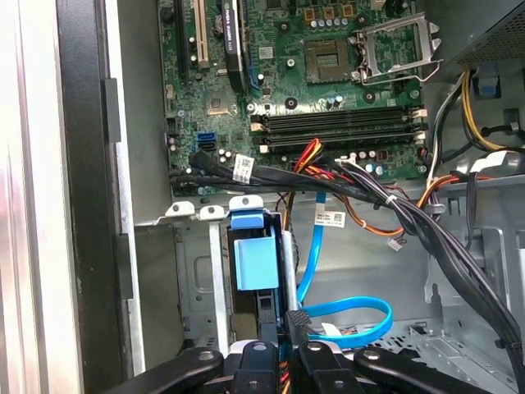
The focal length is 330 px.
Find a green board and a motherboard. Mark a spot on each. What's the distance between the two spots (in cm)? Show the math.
Green board: at (276, 44), depth ≈ 31.2 cm
Motherboard: at (263, 80), depth ≈ 30.5 cm
Difference in the image plane ≈ 3.9 cm
Depth difference = 31.2 - 30.5 = 0.7 cm
Total distance = √(difference in the image plane² + depth difference²) = √(3.9² + 0.7²) = 4.0 cm
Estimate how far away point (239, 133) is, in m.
0.308
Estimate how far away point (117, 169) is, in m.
0.158
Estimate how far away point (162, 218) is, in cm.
16.9
